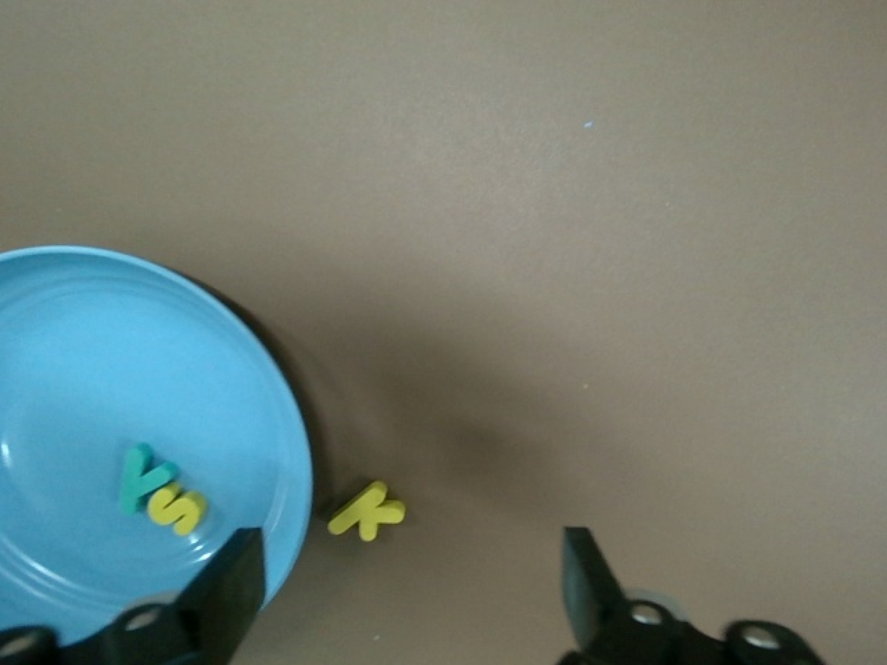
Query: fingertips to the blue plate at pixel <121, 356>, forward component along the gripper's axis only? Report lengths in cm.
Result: It's 9.2 cm.
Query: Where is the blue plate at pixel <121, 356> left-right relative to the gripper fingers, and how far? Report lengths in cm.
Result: Maybe 14.4 cm to the left.
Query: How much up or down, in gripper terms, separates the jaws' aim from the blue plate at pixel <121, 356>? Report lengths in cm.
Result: Looks like 4.6 cm up.
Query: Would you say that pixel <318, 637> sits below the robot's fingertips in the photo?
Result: Yes.
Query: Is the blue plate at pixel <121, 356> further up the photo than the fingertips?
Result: Yes.
